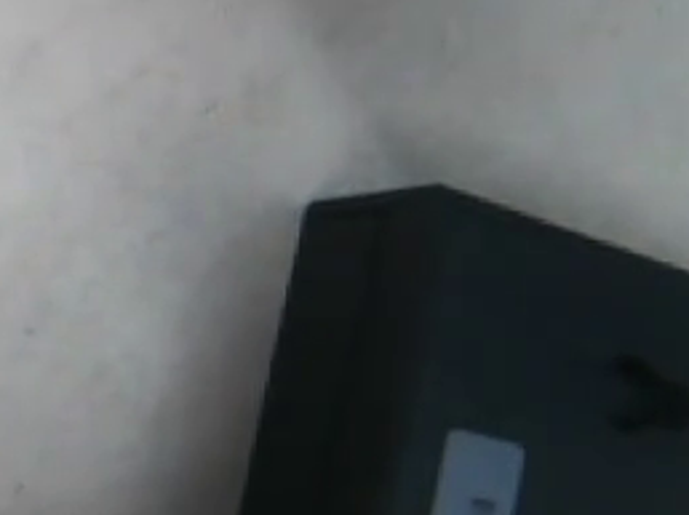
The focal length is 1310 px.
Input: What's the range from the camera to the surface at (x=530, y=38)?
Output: approximately 15.9 centimetres
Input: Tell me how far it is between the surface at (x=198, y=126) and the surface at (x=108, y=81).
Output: approximately 1.1 centimetres
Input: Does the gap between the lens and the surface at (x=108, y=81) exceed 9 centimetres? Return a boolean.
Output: true
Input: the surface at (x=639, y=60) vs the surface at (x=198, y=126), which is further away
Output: the surface at (x=639, y=60)
